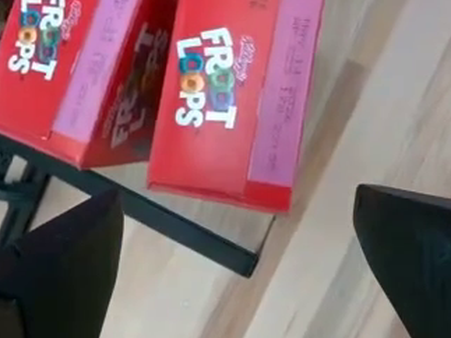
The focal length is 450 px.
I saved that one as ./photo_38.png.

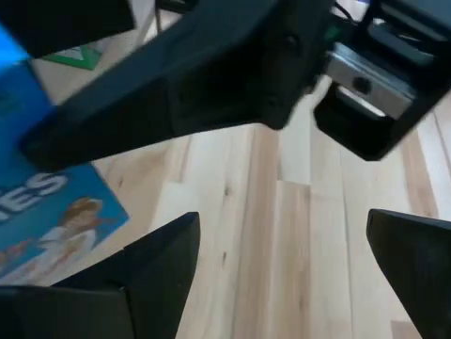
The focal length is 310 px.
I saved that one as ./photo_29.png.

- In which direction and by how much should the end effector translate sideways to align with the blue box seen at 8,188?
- 71 mm left or so.
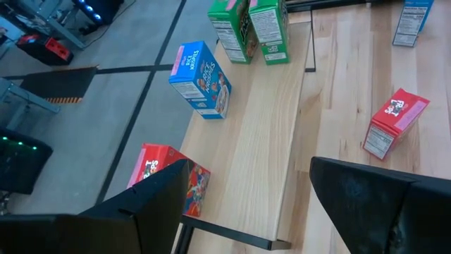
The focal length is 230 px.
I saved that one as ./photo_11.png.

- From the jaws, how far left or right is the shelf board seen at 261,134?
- 43 mm right, roughly.
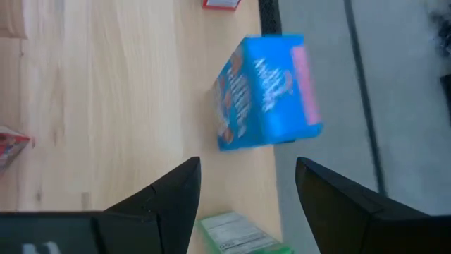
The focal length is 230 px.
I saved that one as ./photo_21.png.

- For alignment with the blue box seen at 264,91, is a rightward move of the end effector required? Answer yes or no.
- Yes
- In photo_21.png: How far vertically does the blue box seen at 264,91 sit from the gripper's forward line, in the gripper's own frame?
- Move 26 mm up.
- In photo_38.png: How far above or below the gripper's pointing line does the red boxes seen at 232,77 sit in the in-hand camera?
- 25 mm up.
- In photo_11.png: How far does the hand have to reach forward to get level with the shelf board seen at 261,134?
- 254 mm more.
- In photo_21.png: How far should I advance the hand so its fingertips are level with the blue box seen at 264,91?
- 50 mm.
